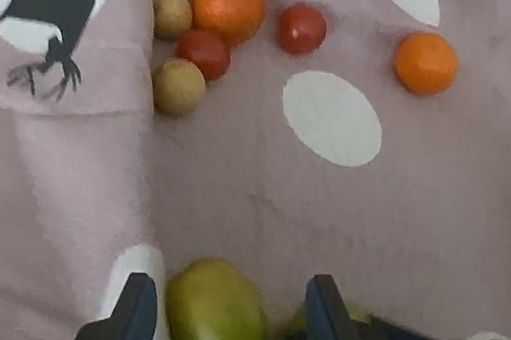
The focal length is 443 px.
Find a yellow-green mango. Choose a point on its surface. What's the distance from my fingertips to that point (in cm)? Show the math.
Where the fingertips would meet: pixel (236, 291), depth ≈ 13.1 cm
Yellow-green mango: pixel (216, 318), depth ≈ 14.2 cm
Ahead = object depth - fingertip depth = 14.2 - 13.1 = 1.1 cm
Right of the fingertips ≈ -0.7 cm
Down from the fingertips ≈ 1.3 cm
Straight-line distance = sqrt(ahead^2 + right^2 + down^2) = sqrt(1.1^2 + (-0.7)^2 + 1.3^2) = 1.8 cm
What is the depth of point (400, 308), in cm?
20.3
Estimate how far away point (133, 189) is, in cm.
15.3
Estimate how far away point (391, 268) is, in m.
0.21
